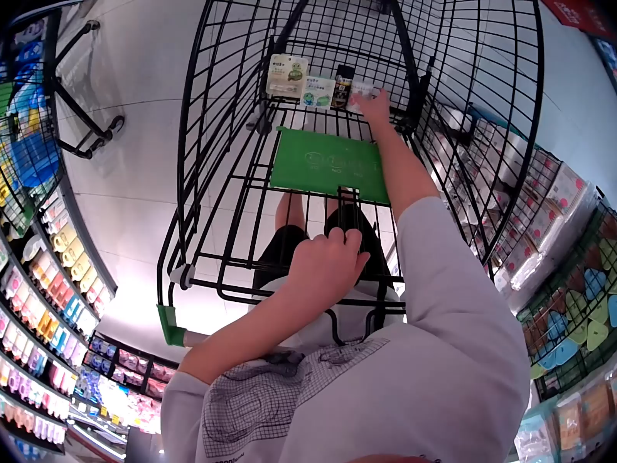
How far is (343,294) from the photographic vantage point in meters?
0.270

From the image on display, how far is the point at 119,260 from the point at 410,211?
91.74 inches

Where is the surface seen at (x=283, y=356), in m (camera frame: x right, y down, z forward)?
(-0.031, 0.152, 0.260)

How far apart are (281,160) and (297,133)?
9.0cm

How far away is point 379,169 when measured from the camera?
1.368 feet

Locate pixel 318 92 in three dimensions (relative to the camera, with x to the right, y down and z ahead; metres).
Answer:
(0.022, -0.317, 0.472)

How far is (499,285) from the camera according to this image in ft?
1.442

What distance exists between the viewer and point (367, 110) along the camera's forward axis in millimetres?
447

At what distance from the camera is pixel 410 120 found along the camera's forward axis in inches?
22.65

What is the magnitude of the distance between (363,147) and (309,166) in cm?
13.7

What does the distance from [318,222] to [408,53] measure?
59.4 cm

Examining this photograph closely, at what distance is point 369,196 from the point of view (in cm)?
38.5

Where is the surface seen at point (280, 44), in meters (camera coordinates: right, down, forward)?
(-0.073, -0.481, 0.466)

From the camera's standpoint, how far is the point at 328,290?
251 millimetres

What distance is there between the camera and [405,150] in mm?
357

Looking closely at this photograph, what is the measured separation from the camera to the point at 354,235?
292 mm

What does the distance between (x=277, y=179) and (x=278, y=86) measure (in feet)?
1.005
